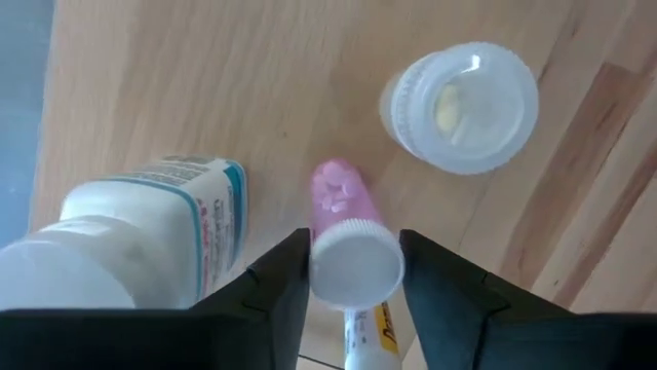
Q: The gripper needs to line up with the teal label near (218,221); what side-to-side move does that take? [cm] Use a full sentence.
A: To line the gripper up with the teal label near (218,221), it needs to move 4.7 centimetres to the left.
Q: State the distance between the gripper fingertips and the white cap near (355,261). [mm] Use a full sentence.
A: The gap between the jaw tips and the white cap near (355,261) is about 19 millimetres.
